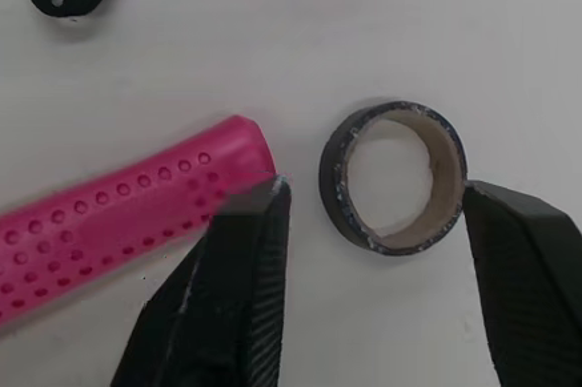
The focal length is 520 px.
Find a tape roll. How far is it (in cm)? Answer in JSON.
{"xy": [448, 164], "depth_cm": 15.0}
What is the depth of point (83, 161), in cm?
12.1
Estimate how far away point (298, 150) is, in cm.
13.9
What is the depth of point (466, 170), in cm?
15.0
